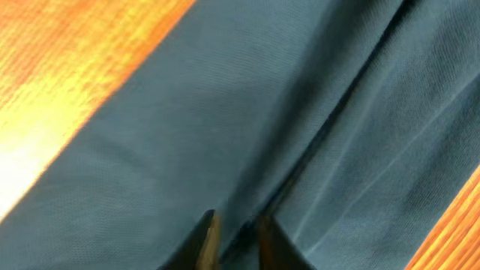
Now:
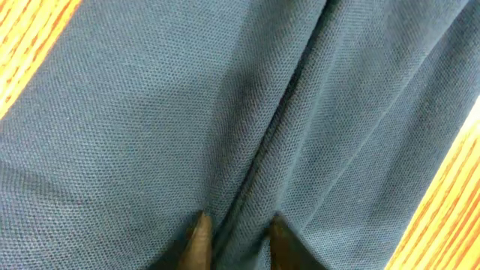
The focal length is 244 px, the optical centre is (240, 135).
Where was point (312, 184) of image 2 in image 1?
[343, 191]
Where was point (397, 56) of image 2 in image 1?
[431, 91]
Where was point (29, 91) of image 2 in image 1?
[132, 82]
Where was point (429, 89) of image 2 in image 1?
[455, 123]
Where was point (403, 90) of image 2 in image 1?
[432, 120]
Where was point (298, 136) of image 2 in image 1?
[339, 148]
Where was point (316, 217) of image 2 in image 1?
[341, 222]
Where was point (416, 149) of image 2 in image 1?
[438, 174]
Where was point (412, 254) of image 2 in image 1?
out of view
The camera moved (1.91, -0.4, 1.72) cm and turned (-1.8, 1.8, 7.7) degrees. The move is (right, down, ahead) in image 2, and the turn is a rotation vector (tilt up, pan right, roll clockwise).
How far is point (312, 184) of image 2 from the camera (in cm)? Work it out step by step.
In image 1: (343, 191)
Lens distortion: small
With the camera's turn undone = (343, 191) rotated by (1.8, -1.8, -7.7) degrees = (339, 169)
Shift in x = 339 − 312 = 27 px
Pixels from centre = 339 − 240 = 99 px
Depth = (focal length × move right − pixels from centre × move ahead) / shift = (244 × 1.91 − 99 × 1.72) / 27 = (466.04 − 170.28) / 27 = 295.76 / 27 = 11.0 cm
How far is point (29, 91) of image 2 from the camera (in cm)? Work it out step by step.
In image 1: (132, 82)
Lens distortion: small
With the camera's turn undone = (132, 82) rotated by (1.8, -1.8, -7.7) degrees = (115, 89)
Shift in x = 115 − 29 = 86 px
Pixels from centre = 115 − 240 = -125 px
Depth = (focal length × move right − pixels from centre × move ahead) / shift = (244 × 1.91 − (-125) × 1.72) / 86 = (466.04 − (-215)) / 86 = 681.04 / 86 = 7.9 cm
